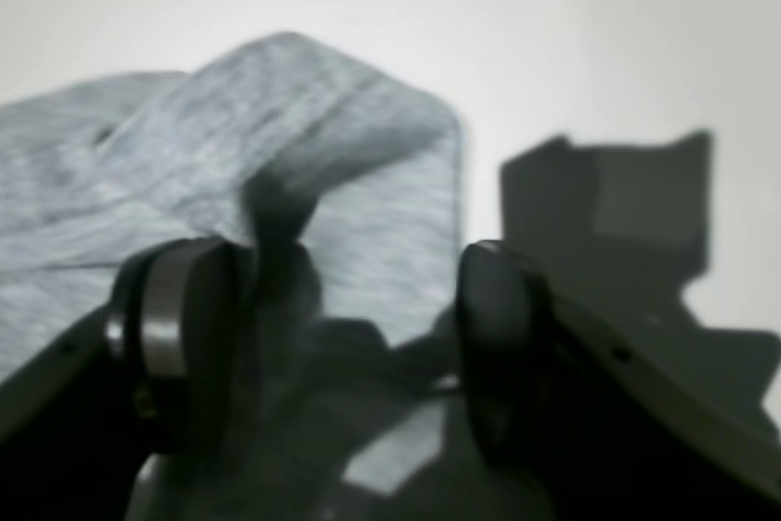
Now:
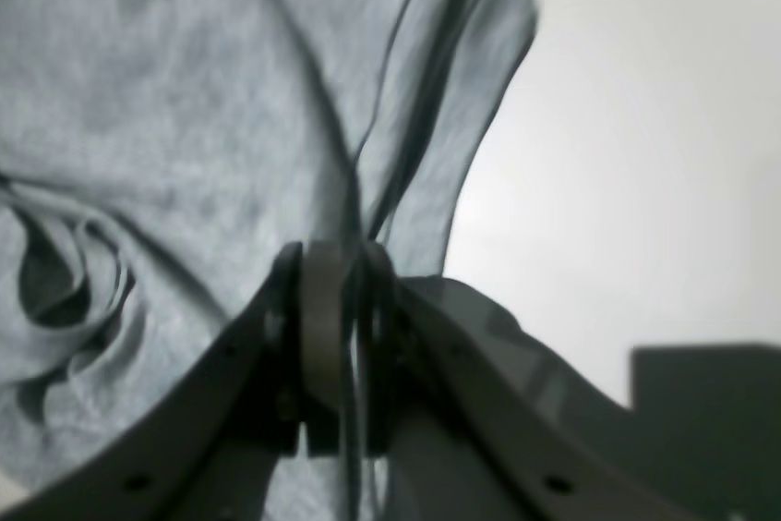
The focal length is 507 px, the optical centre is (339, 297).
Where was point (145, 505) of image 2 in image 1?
on the gripper
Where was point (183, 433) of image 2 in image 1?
on the gripper
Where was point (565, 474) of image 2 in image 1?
on the gripper
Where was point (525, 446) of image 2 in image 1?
on the gripper
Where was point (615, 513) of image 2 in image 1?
on the gripper
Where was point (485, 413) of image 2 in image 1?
on the gripper
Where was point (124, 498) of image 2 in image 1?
on the gripper
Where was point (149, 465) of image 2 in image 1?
on the gripper
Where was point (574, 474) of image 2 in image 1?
on the gripper
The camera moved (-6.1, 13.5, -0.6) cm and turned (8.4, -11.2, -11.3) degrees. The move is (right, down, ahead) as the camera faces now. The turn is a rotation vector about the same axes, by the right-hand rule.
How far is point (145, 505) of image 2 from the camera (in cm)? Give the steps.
In image 1: it moves with the camera, so can't triangulate
Estimated depth ≈ 5.3 cm
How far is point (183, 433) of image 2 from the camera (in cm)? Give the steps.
In image 1: it moves with the camera, so can't triangulate
Estimated depth ≈ 6.5 cm
